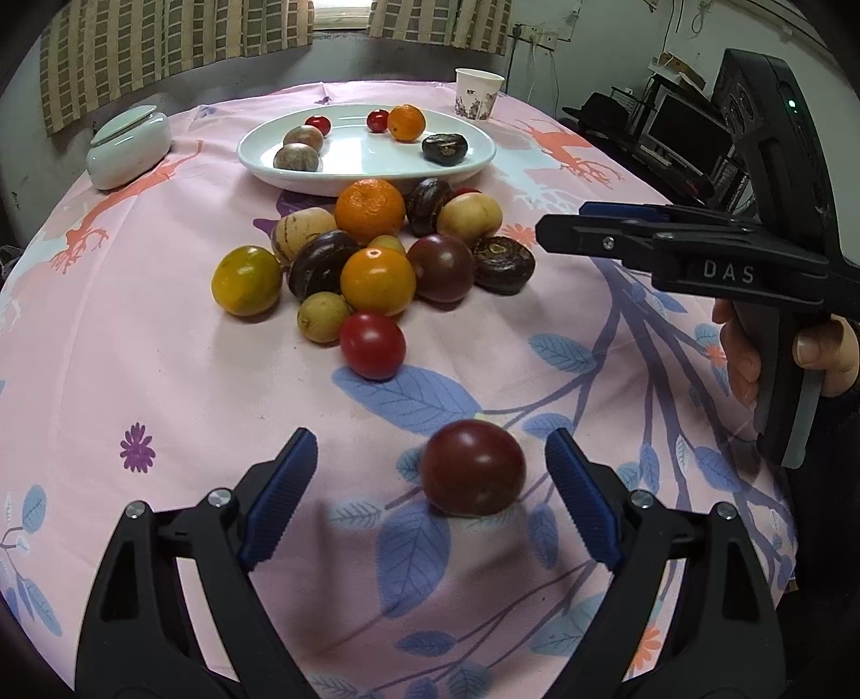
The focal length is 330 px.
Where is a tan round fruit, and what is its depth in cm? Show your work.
Position in the image: (470, 216)
Edges: (444, 206), (498, 228)
Size in pixels = √((498 − 444)² + (228 − 206)²) = 58 px
Real size ≈ 3.7 cm
Distance = focal length × real size ÷ size in pixels = 330 × 3.7 ÷ 58 = 21.1 cm
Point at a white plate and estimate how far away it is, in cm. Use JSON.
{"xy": [353, 154], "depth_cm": 29.6}
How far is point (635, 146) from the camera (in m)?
0.93
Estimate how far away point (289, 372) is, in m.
0.15
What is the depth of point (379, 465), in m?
0.13
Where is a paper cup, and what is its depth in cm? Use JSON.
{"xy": [479, 88], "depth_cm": 36.3}
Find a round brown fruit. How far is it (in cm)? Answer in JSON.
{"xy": [473, 464], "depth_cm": 10.8}
